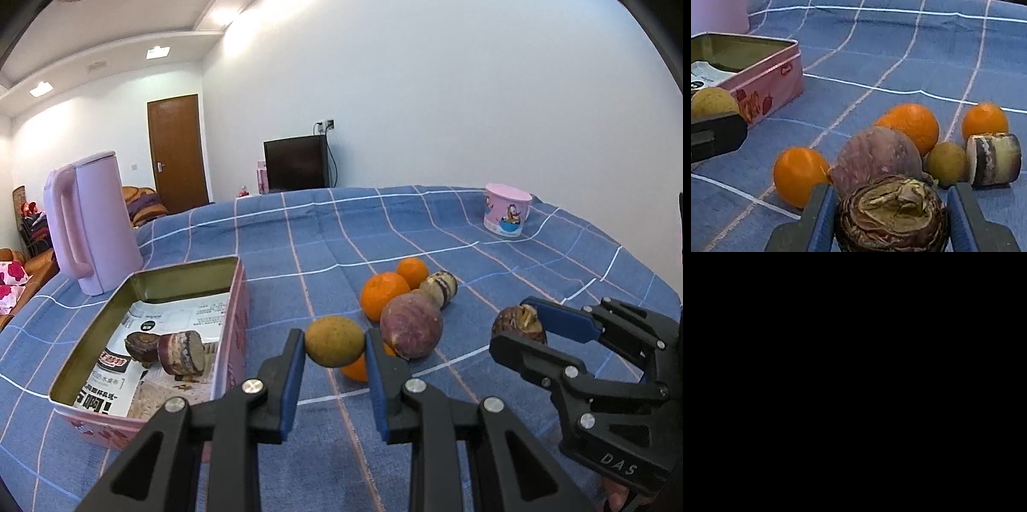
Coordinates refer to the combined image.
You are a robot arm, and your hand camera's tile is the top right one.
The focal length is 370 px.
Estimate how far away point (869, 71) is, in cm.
40.3
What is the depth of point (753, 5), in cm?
60.6
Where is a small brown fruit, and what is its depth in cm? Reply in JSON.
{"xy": [946, 162], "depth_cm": 22.2}
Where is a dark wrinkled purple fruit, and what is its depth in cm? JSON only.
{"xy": [891, 235], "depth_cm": 10.2}
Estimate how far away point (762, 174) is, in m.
0.23
